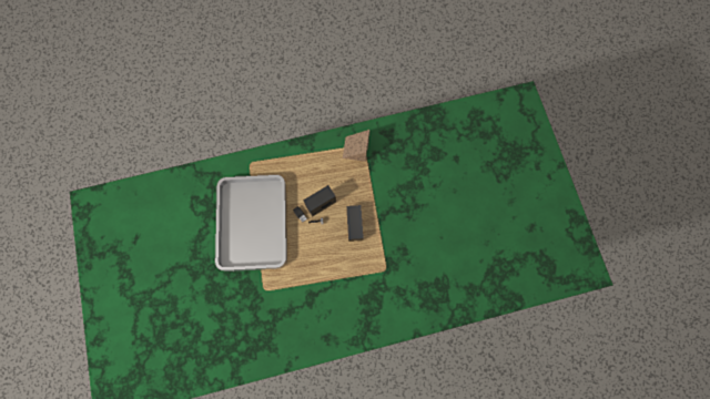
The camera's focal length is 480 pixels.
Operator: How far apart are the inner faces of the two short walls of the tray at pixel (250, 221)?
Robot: About 193 mm.
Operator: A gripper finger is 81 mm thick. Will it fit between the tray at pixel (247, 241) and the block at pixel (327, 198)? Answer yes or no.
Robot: No.
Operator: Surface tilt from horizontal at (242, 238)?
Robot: About 0 degrees.
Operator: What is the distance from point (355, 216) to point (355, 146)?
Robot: About 161 mm.
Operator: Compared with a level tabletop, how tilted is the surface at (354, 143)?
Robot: About 49 degrees.
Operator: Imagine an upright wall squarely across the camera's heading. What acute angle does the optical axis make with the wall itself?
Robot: About 15 degrees.
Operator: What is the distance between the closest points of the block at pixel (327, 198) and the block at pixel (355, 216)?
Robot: About 28 mm.
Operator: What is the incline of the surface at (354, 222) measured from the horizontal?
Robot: About 0 degrees.
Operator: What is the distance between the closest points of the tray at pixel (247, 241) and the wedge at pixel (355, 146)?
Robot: About 142 mm.
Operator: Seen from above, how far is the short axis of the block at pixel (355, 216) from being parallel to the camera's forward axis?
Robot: About 86 degrees.
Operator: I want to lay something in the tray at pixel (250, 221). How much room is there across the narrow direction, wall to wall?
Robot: About 137 mm.
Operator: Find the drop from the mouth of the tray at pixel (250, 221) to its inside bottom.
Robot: About 22 mm.
